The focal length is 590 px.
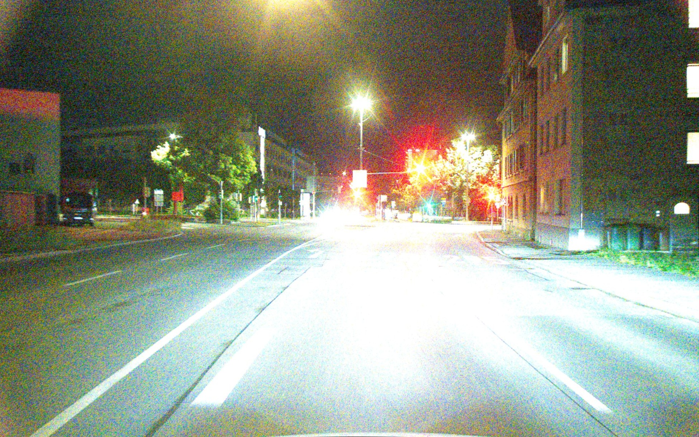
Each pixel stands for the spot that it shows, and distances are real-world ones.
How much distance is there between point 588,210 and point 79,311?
22.3 m

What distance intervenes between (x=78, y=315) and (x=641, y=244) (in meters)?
20.7

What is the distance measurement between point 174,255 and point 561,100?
62.9ft

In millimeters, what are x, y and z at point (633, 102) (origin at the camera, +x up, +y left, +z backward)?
(4640, -12023, -25421)

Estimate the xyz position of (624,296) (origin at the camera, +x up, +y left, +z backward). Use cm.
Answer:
(-156, -540, -1178)

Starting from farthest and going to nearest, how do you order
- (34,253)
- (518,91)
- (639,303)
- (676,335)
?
1. (518,91)
2. (34,253)
3. (639,303)
4. (676,335)

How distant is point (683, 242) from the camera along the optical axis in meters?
25.3

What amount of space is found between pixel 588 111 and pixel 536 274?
12454 mm

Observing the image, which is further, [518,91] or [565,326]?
[518,91]

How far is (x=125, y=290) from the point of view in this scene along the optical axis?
11.1 m

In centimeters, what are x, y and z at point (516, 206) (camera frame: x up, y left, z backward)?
(60, -1232, -4503)

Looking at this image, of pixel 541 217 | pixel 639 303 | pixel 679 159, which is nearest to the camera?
pixel 639 303

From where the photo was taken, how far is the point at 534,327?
8.37m

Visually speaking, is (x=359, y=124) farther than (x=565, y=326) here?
Yes

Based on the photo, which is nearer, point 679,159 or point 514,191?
point 679,159

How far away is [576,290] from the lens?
500 inches

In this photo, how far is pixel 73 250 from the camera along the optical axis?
63.4 ft

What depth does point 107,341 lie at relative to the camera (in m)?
6.93

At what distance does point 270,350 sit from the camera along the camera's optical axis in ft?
22.3

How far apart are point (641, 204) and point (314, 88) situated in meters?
15.0

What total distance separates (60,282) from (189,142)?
5454 cm

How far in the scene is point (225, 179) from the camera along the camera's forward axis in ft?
212

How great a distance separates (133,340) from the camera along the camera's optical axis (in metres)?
7.10
